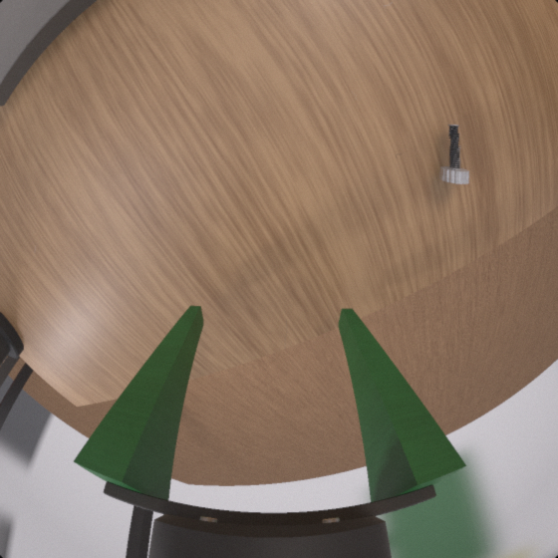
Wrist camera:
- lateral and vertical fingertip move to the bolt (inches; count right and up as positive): 4.3, 4.2
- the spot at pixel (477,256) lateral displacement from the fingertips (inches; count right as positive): 6.6
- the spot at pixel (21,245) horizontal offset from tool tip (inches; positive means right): -9.2
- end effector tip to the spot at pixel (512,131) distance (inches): 9.1
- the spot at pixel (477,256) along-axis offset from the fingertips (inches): 0.7
